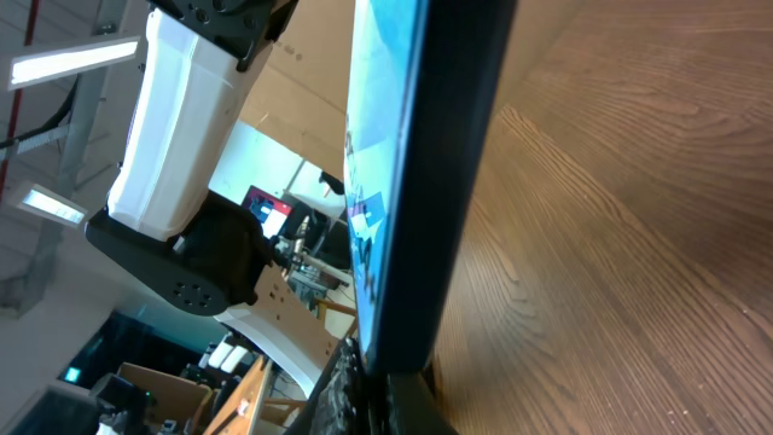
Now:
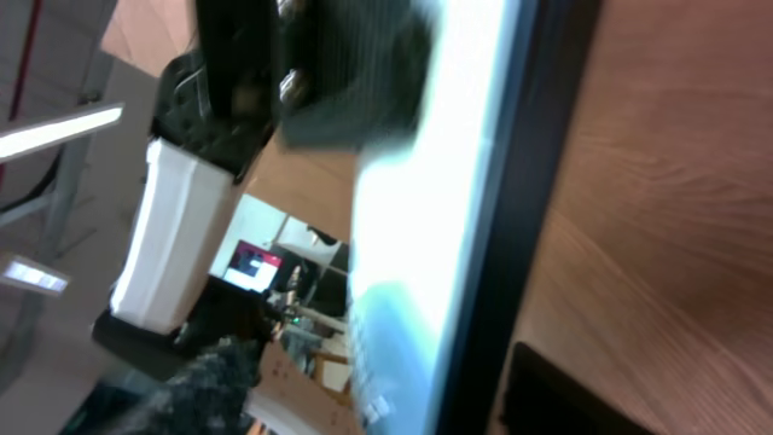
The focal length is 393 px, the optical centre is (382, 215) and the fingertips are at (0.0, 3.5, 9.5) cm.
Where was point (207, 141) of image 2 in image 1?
[210, 11]
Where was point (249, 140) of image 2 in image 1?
[254, 12]
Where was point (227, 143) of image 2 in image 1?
[231, 13]
